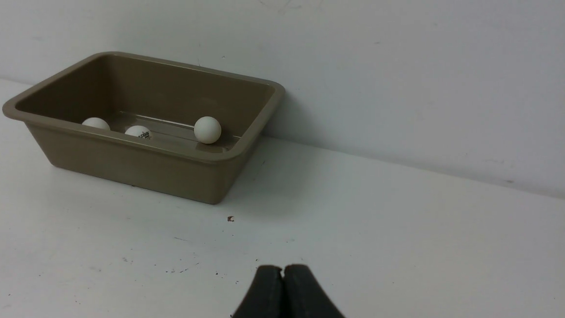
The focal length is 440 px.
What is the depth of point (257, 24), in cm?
60.7
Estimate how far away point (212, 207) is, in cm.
54.5
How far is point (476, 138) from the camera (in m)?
0.60
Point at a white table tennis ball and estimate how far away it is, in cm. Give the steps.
Pixel: (207, 129)
Edge pixels: (194, 129), (221, 129)
Size in the image = 221 - 194 = 27 px
Physical size ≈ 3.9 cm
Depth = focal length × physical size / size in the image = 440 × 3.9 / 27 = 63.6 cm
